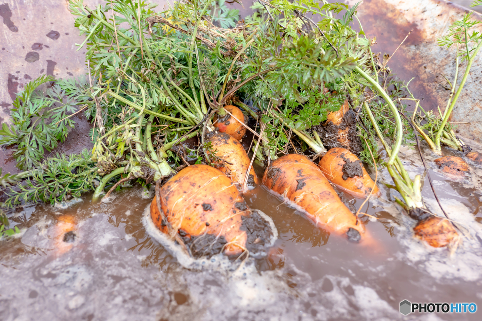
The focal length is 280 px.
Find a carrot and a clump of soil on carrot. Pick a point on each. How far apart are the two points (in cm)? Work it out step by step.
Carrot: pixel (311, 194), depth ≈ 32.6 cm
Clump of soil on carrot: pixel (335, 130), depth ≈ 38.7 cm
Offset across the image ≈ 9.6 cm
Depth offset = 38.7 − 32.6 = 6.1 cm
Straight-line distance = √(offset across the image² + depth offset²) = √(9.6² + 6.1²) = 11.4 cm
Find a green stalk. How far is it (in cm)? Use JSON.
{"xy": [393, 112], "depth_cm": 29.8}
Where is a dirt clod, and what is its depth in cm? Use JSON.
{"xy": [256, 232], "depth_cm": 28.6}
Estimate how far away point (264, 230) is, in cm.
28.9
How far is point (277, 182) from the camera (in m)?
0.343
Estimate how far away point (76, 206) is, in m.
0.320
